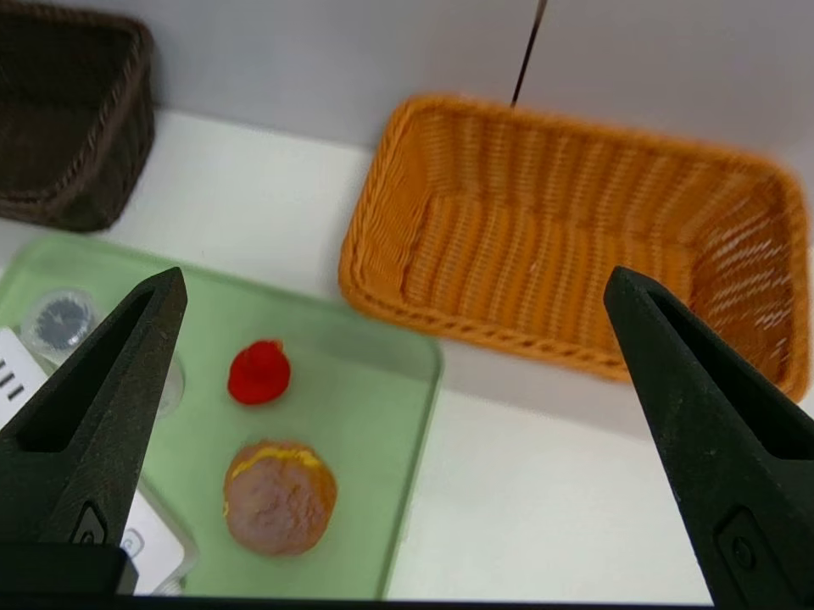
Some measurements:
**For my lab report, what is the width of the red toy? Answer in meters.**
roughly 0.044 m

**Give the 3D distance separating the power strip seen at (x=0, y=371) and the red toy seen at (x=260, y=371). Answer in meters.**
roughly 0.199 m

